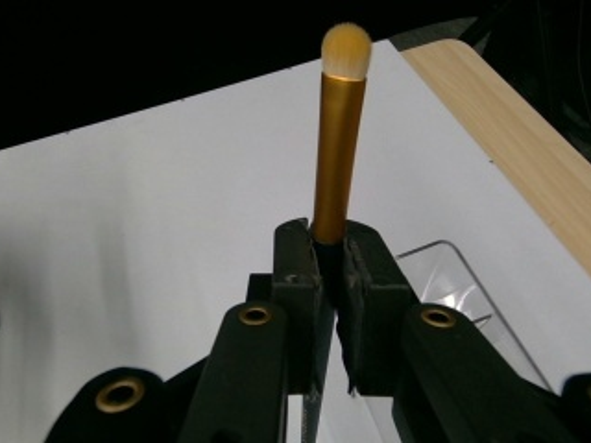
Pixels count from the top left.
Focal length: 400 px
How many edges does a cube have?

12 edges

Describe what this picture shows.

A black gripper holds a makeup brush with pale bristles and a gold ferrule upright above a white surface, with a clear container nearby.

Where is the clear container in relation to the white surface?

The clear container is on the white surface.

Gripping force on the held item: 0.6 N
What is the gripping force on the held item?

The gripping force on the held item is 0.6 N.

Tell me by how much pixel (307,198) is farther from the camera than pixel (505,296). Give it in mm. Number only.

56

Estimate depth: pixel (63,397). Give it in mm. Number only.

278

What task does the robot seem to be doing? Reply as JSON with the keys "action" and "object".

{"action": "holding", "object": "makeup brush"}

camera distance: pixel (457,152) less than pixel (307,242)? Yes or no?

No

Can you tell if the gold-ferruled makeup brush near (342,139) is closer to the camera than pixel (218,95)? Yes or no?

Yes

